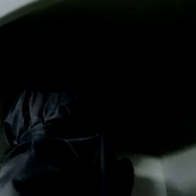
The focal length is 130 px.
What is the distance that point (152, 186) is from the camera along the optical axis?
18.0cm

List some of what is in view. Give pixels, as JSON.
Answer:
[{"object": "folded black umbrella", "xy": [50, 167]}]

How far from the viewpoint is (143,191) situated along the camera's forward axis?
0.17 metres

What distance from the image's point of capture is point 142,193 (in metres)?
0.17

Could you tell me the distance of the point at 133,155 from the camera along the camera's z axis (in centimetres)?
24.9

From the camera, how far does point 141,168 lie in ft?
0.71

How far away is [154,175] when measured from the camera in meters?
0.20

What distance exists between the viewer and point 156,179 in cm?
19.4
